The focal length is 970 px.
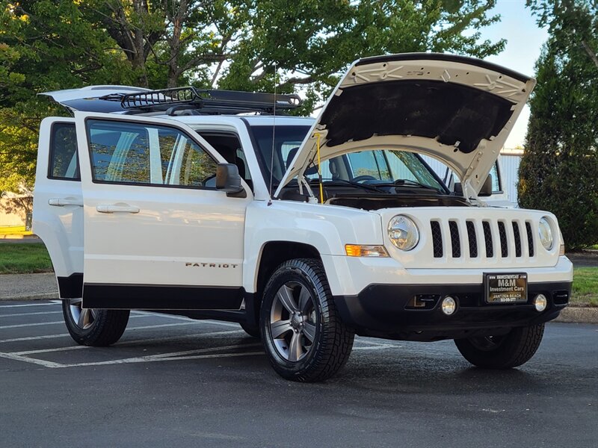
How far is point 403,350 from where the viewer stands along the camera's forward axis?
8.98 meters

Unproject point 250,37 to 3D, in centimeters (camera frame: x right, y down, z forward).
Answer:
(-107, -414, 2161)

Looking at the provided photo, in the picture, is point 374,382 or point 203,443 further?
point 374,382

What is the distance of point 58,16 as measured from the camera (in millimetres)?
19812

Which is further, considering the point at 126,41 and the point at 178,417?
the point at 126,41

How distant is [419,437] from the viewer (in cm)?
524

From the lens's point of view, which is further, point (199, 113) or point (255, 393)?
point (199, 113)

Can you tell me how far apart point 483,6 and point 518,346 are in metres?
23.6

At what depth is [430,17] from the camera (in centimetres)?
2202

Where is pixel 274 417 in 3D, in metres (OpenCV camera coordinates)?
(-0.14, 1.15, 5.76)

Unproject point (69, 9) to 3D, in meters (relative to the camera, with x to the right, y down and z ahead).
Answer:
(-4.59, -4.31, 19.52)

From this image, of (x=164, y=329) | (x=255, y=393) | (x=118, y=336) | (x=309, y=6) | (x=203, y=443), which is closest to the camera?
(x=203, y=443)

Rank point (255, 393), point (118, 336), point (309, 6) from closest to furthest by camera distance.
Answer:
point (255, 393) < point (118, 336) < point (309, 6)

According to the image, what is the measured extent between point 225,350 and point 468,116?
306cm

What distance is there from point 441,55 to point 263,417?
299 cm

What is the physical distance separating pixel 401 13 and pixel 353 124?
14.9 m

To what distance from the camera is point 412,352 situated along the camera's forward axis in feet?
29.0

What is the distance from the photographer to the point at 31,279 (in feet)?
54.3

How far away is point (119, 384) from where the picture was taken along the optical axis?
693 centimetres

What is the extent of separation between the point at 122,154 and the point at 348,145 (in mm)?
1829

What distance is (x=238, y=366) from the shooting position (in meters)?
7.91

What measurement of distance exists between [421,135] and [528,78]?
99 centimetres

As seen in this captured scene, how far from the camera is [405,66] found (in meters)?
7.07
